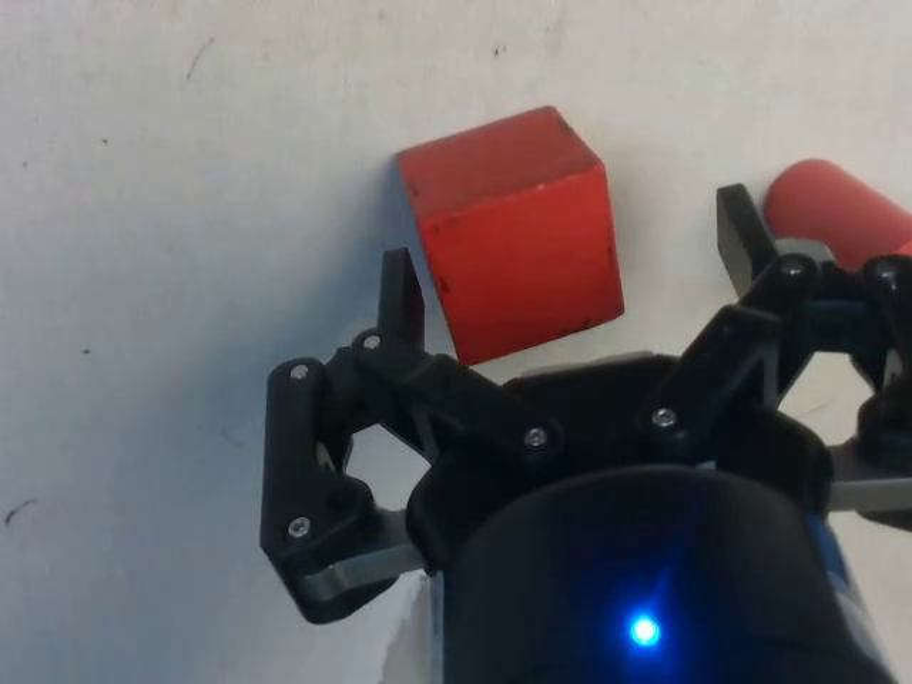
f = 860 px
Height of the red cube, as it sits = 2.0 in
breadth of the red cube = 1.9 in
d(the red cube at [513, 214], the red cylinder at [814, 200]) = 4.2 in
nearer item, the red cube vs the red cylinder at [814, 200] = The red cube
